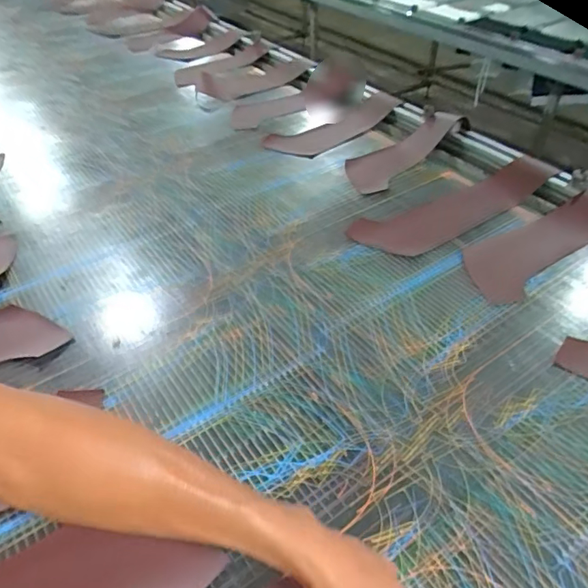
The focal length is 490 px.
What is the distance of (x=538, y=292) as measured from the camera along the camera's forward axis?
76.4cm

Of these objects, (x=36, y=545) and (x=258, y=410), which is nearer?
(x=36, y=545)

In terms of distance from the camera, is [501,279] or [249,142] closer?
[501,279]

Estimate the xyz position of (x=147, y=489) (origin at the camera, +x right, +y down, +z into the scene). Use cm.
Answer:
(-10.4, 13.9, 35.1)

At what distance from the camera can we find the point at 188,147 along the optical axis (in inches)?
44.75

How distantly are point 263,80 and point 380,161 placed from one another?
506 mm

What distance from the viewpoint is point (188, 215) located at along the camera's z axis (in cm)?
94.4

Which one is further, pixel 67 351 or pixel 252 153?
pixel 252 153

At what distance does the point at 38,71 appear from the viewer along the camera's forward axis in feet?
4.674

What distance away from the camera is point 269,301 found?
773 mm

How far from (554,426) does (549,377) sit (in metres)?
0.077

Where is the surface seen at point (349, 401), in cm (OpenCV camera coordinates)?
(7.2, 13.8, 63.7)

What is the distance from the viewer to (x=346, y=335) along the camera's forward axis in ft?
2.364

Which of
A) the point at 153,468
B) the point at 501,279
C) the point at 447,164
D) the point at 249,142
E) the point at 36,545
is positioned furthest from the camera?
the point at 249,142

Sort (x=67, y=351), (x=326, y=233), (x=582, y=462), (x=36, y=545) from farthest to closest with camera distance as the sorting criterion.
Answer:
1. (x=326, y=233)
2. (x=67, y=351)
3. (x=582, y=462)
4. (x=36, y=545)

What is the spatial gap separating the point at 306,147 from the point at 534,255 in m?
0.539

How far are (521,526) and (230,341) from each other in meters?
0.421

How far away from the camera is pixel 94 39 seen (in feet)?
4.903

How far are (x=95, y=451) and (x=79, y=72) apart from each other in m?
1.308

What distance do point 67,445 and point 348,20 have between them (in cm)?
227.5

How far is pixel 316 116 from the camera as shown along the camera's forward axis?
4.012 feet

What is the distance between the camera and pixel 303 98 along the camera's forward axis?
1.262 m

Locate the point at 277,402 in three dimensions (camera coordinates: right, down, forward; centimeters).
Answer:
(-2.1, 14.0, 64.1)
